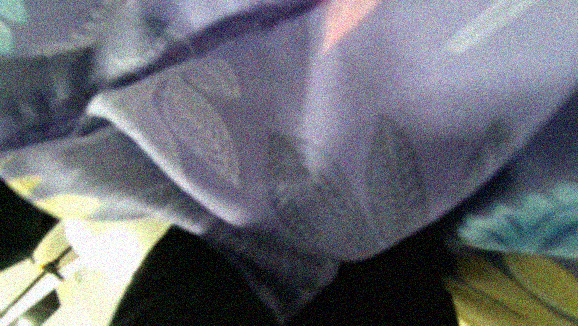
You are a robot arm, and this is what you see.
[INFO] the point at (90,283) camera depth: 65.9 centimetres
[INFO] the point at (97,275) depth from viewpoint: 66.9 centimetres
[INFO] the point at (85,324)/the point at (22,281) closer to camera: the point at (85,324)
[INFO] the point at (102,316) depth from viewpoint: 61.2 centimetres
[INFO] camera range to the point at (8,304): 98.5 centimetres
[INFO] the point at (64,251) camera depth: 110.3 centimetres
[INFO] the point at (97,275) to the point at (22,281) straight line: 73.3 centimetres
